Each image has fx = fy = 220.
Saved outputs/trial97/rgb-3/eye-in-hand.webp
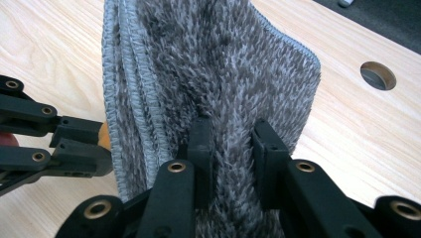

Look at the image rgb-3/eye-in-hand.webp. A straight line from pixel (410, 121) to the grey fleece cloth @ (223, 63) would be 306 millimetres long.
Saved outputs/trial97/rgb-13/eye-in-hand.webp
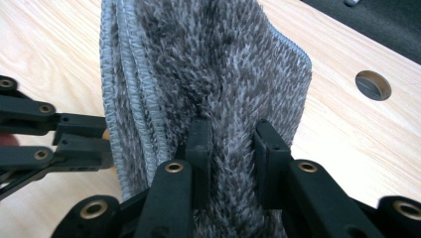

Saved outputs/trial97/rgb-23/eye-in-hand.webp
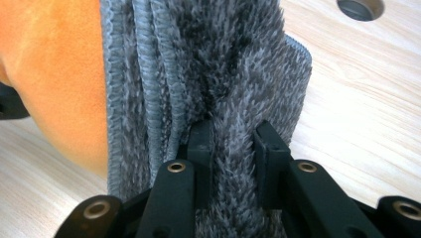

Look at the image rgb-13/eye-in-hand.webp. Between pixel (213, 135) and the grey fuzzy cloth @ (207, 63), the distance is 29 millimetres.
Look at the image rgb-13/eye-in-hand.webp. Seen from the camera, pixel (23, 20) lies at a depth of 300 millimetres.
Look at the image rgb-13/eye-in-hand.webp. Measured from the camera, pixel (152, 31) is 85 millimetres away.
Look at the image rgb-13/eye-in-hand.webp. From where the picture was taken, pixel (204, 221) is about 81 millimetres away.
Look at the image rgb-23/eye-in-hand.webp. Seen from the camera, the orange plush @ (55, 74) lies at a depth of 104 millimetres.
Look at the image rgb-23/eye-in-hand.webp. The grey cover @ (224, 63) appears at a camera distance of 85 millimetres.
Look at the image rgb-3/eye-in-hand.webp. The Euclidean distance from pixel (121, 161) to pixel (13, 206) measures 180 millimetres.
